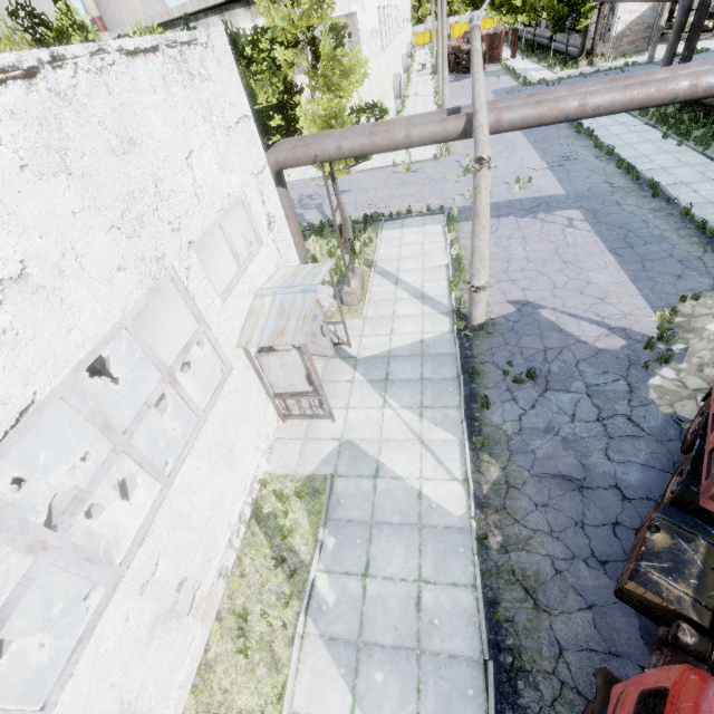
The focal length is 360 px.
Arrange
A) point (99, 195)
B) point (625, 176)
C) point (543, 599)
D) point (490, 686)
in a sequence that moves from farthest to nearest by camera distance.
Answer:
1. point (625, 176)
2. point (543, 599)
3. point (490, 686)
4. point (99, 195)

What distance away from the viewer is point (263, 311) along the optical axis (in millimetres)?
8203

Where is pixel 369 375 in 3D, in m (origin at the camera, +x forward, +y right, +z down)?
(10.55, 0.38, 0.54)

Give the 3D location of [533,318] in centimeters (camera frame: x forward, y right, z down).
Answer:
(1101, 545, -119)

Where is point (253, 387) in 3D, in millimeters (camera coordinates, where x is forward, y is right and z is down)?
(8469, -2448, 728)

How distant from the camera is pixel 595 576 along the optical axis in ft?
20.0

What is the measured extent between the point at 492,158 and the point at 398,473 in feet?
70.2

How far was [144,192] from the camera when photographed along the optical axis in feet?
18.0

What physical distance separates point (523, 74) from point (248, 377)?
4871 cm

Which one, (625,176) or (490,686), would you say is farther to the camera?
(625,176)

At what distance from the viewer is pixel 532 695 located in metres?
5.25

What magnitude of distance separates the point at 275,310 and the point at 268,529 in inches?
190

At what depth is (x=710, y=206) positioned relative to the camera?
13656mm

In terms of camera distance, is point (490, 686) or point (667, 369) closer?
point (490, 686)

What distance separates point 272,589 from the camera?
6.90 metres

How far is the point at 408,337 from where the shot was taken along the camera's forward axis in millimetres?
11438

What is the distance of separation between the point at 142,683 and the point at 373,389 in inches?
283

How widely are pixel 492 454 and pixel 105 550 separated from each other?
29.4 ft

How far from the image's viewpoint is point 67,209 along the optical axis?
432 centimetres

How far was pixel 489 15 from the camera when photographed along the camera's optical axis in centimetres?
6431

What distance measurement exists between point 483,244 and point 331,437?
6.43 m

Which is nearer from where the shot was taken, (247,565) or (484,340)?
(247,565)

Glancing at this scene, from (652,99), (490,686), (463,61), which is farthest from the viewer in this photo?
(463,61)
